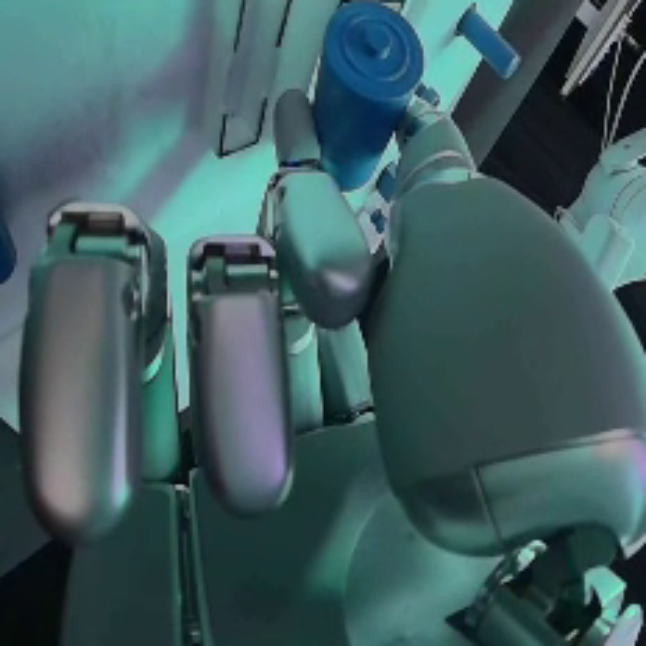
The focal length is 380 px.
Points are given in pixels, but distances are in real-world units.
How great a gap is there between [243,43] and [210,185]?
2.66 inches

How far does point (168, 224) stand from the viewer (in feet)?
0.52

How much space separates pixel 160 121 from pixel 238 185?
63 millimetres

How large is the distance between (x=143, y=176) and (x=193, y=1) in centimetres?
5.7

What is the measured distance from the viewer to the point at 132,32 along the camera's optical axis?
8.4cm

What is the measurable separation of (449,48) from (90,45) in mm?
222

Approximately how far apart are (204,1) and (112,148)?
0.05 m

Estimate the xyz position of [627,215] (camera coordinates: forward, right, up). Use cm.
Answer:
(25.1, 26.5, 6.1)

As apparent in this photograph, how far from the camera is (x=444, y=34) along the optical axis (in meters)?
0.19

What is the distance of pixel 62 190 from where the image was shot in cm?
10.5

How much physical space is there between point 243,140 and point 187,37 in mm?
42

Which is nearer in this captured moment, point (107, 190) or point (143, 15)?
point (143, 15)

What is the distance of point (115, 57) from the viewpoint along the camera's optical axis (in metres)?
0.09

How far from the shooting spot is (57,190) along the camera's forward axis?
0.10m

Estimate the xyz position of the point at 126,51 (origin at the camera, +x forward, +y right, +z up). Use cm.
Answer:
(8.7, -5.9, 5.7)

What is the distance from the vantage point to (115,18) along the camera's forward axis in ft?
0.25

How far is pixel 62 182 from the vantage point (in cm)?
10.3

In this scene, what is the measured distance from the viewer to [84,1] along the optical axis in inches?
2.69

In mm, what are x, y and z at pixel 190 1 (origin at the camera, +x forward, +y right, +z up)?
(88, -42, 71)
